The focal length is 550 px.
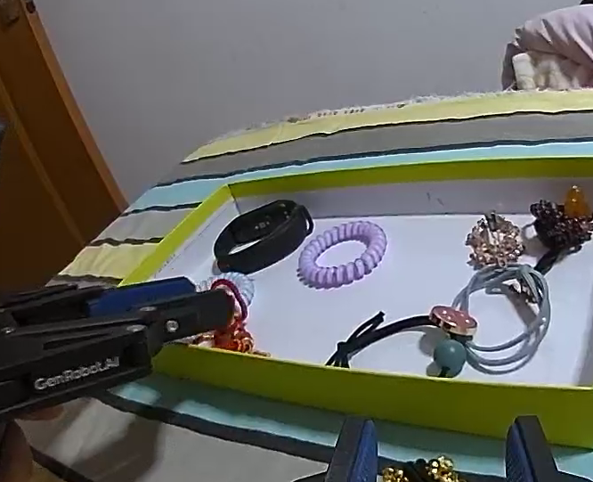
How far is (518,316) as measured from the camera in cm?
22.0

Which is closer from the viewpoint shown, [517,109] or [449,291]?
[449,291]

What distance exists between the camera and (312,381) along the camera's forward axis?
0.686 ft

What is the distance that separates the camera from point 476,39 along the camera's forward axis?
129.4 cm

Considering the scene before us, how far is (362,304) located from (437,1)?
1.209m

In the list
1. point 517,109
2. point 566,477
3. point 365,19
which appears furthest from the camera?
point 365,19

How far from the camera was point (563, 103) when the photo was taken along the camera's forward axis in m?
0.385

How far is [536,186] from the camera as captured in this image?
0.889 ft

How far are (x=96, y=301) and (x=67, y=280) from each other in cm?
24.2

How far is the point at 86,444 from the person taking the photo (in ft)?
0.899

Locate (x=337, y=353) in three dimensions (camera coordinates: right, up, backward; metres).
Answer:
(0.017, -0.049, -0.238)

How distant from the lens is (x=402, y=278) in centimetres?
27.5

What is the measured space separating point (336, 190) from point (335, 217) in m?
0.020

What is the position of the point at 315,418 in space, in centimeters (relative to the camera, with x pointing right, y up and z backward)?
(0.6, -7.4, -22.3)

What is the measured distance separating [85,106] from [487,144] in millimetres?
1325

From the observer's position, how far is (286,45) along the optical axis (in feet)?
4.372

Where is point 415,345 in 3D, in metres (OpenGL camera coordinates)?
(0.051, -0.045, -0.232)

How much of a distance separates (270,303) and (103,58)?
1285mm

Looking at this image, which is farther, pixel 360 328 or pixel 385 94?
pixel 385 94

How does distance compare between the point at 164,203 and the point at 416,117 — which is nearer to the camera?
the point at 416,117

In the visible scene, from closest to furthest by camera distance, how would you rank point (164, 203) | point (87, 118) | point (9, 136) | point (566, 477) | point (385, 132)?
point (566, 477) → point (385, 132) → point (164, 203) → point (9, 136) → point (87, 118)

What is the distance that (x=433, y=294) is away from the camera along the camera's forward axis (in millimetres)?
255

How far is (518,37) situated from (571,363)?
653mm
